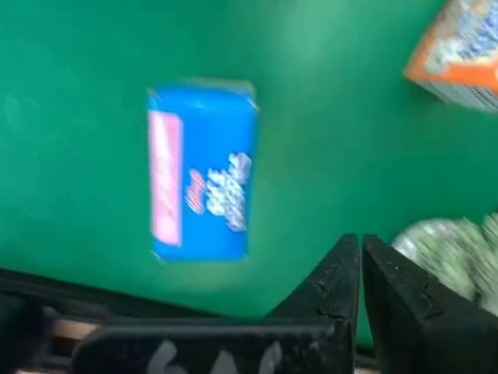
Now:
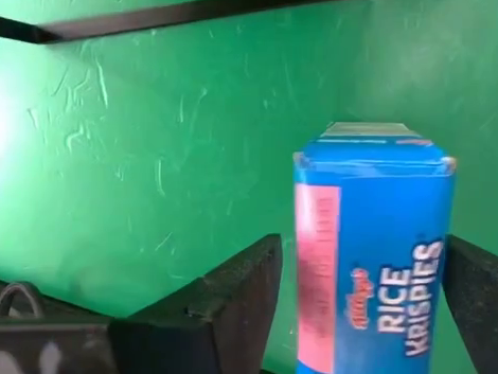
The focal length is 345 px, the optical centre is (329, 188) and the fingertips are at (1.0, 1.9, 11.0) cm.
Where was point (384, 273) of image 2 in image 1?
[209, 171]
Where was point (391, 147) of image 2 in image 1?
[214, 92]
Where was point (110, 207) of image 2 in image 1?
out of view
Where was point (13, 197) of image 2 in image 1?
out of view
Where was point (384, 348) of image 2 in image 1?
[214, 225]
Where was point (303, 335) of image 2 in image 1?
[157, 214]
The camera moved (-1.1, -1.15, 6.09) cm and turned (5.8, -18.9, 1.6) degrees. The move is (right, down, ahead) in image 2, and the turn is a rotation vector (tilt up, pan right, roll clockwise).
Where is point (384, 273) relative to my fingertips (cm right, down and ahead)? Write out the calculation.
Same point in image 1: (209, 171)
Lens distortion: small
With the camera's turn undone = (209, 171) rotated by (-5.8, 18.9, -1.6) degrees = (327, 208)
Parallax in y = 208 - 273 = -65 px
Pixels from centre = 208 - 188 = 20 px
Depth = (focal length · move down - pixels from centre · move ahead) / parallax = (345 · (-1.15) - 20 · 6.09) / (-65) = (-396.75 - 121.8) / (-65) = -518.55 / (-65) = 8.0 cm
Right of the camera = (x - centre x) · depth / focal length = (384 - 329) · 8.0 / 345 = 1.3 cm
Down from the camera = (y - centre y) · depth / focal length = (273 - 188) · 8.0 / 345 = 2.0 cm
From the fingertips = (right, down, depth) - fingertips = (1.3, 2.0, 8.0) - (1.0, 1.9, 11.0) = (0.3, 0.1, -3.0) cm
Between the fingers? maybe
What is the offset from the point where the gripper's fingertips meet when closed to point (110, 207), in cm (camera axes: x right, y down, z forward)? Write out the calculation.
Same point in image 1: out of view, so can't triangulate
Depth by eye ≈ 23.1 cm
Right of the camera ≈ -14.8 cm
Down from the camera ≈ 1.2 cm
From the fingertips = (right, down, depth) - fingertips = (-14.8, 1.2, 23.1) - (1.0, 1.9, 11.0) = (-15.8, -0.7, 12.1) cm
Between the fingers? no
